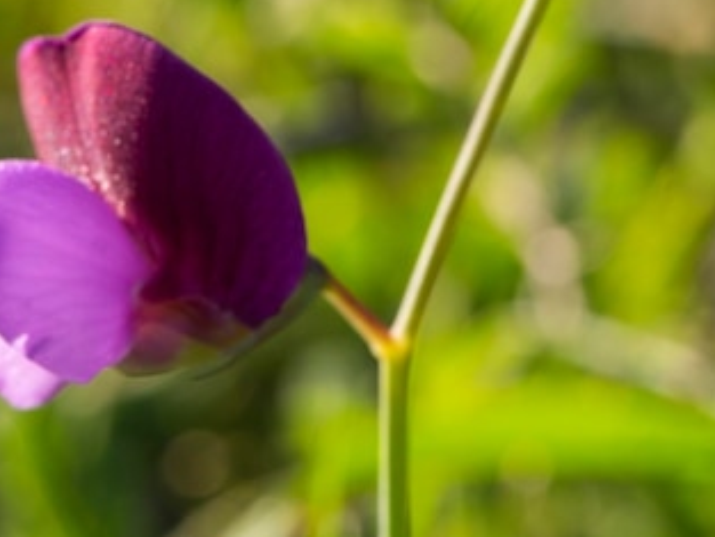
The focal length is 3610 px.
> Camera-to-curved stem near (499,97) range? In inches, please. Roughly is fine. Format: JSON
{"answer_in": 8}
